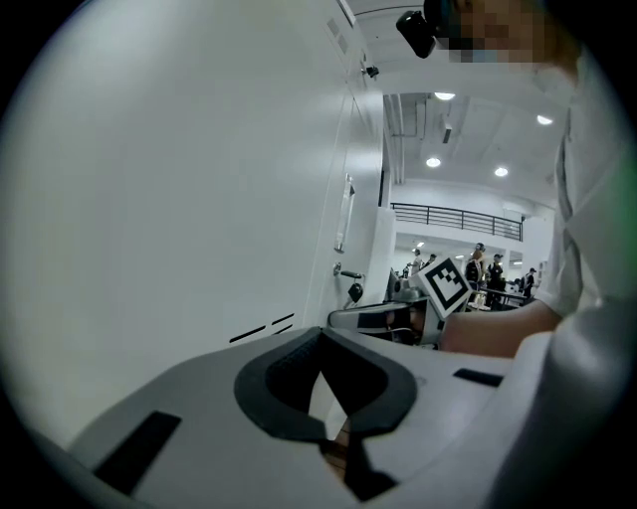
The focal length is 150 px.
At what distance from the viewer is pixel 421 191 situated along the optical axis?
188.19 inches

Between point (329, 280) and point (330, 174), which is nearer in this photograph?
point (330, 174)

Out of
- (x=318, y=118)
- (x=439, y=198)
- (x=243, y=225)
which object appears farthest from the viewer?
(x=439, y=198)

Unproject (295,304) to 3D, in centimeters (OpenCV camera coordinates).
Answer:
(-2.1, 4.5, 13.0)

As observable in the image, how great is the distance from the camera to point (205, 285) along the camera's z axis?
6.3 centimetres

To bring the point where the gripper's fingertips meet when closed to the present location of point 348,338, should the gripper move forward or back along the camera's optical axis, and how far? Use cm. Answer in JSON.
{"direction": "back", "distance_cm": 2.3}

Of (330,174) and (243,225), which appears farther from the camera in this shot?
(330,174)

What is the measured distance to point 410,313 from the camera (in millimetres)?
163

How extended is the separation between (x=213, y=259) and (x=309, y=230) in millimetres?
83

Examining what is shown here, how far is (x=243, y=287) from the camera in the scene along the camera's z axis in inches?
3.28

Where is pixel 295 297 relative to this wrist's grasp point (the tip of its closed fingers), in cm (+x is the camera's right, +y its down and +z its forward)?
(-2.9, -1.5, 1.9)

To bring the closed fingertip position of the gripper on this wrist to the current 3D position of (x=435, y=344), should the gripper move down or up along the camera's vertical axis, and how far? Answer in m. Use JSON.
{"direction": "down", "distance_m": 0.062}

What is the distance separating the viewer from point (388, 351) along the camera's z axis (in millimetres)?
65

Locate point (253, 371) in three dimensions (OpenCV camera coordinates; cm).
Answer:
(-2.6, 4.7, 4.8)

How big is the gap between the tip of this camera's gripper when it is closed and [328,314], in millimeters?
94

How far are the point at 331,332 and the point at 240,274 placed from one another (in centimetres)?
7.1

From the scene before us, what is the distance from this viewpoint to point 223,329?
0.237 feet

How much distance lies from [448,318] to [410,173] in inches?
242.40

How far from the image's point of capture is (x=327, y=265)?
0.176 metres

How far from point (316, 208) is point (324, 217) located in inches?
0.85

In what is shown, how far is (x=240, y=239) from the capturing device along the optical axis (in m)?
0.078

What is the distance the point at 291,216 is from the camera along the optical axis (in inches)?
4.42

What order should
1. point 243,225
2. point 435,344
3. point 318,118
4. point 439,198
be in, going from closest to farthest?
1. point 243,225
2. point 318,118
3. point 435,344
4. point 439,198

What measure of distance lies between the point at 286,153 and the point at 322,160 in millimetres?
54

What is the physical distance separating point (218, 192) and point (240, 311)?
0.068 metres

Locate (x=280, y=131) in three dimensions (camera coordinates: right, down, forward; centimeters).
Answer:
(-2.6, -8.3, 8.3)

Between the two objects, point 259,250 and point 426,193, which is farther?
point 426,193
